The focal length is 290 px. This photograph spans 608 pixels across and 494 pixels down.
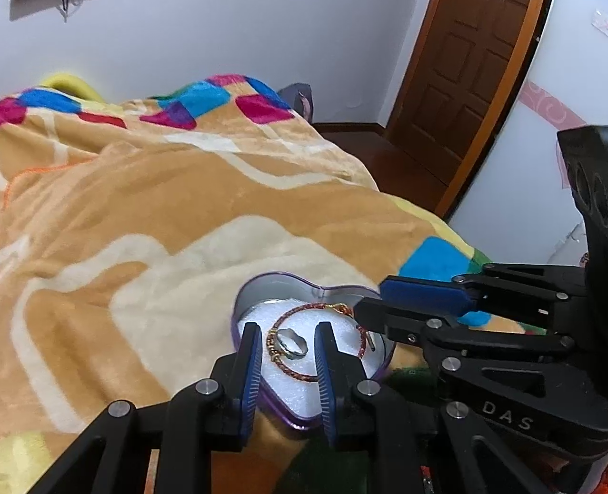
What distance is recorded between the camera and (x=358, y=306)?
15.4 centimetres

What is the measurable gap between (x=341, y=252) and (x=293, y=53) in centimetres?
151.8

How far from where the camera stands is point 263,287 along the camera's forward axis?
184 millimetres

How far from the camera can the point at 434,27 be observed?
1396 millimetres

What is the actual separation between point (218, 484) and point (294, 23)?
1.681 m

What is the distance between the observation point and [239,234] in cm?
23.5

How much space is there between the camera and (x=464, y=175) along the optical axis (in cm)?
105.5

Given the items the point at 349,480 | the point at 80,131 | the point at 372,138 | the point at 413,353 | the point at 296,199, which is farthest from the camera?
the point at 372,138

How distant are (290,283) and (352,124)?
206.1cm

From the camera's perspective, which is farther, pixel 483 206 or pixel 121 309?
pixel 483 206

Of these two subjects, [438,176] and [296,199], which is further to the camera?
[438,176]

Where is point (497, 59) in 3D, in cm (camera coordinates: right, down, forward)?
(113.7, -109.8, 115.3)

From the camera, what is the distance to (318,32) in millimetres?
1303

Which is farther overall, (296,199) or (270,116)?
(270,116)

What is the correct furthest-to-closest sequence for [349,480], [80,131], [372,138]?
[372,138] → [80,131] → [349,480]

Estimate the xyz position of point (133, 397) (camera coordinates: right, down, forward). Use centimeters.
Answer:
(-9.8, 8.6, 13.1)

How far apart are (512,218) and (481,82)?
0.976 meters

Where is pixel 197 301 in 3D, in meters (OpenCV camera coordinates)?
(-0.073, 0.037, 0.190)

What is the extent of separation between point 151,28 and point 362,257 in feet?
4.295

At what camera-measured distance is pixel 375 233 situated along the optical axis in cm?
27.4

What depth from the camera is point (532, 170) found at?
82.1 cm

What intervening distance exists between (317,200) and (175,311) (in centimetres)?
17.8

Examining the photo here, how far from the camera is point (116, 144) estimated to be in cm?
30.8
